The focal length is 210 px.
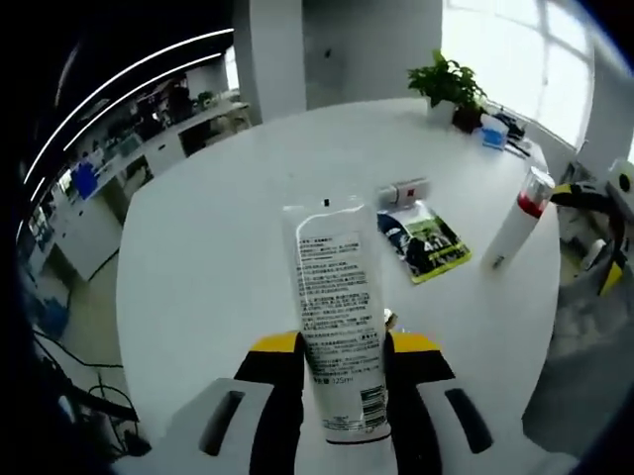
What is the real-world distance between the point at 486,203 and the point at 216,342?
1.798ft

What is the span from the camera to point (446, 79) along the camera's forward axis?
0.635 meters

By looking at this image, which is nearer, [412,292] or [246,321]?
[246,321]

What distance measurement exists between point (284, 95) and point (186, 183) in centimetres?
236.7

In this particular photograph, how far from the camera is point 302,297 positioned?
0.097 meters

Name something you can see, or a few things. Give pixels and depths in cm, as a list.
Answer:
- potted green plant (448,84): 61.9 cm
- white tube (335,327): 9.6 cm
- large round white table (208,247): 31.1 cm

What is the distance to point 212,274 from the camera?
0.275 m

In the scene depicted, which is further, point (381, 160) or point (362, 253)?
point (381, 160)

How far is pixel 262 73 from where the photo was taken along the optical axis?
5.595 feet

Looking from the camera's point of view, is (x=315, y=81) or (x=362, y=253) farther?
(x=315, y=81)

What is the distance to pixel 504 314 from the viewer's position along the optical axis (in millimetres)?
211

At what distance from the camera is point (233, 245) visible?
312mm

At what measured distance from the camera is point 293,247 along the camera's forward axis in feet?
0.322

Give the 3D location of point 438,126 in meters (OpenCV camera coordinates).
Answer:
(0.453, -0.533, 0.763)

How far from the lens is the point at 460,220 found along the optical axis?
0.336 meters

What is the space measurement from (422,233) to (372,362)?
0.255m

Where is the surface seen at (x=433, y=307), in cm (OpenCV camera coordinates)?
(11.8, 7.8, 23.3)

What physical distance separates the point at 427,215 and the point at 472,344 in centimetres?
22.5
